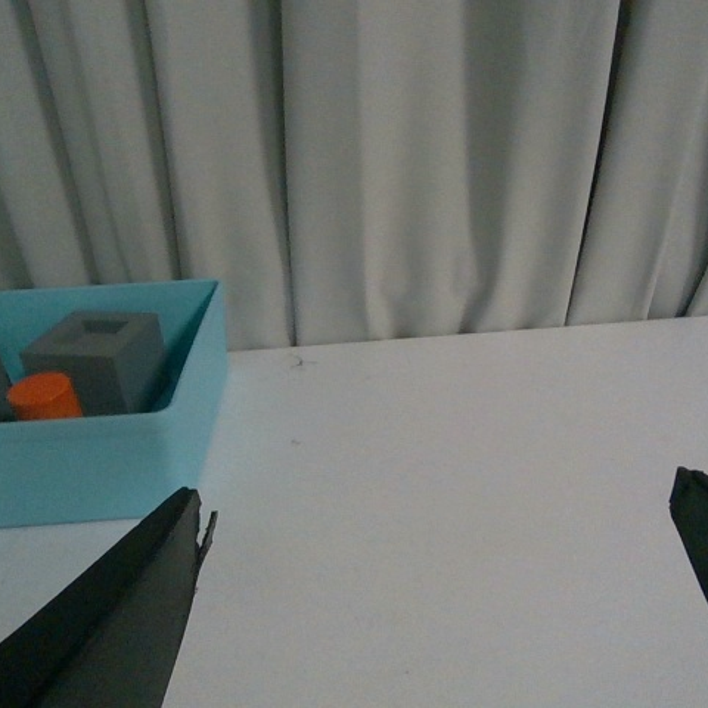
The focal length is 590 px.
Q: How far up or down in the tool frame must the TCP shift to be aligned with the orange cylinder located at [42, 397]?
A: 18.6 centimeters down
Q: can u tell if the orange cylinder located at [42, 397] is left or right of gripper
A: Left
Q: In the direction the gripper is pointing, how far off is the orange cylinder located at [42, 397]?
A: 30.8 centimeters
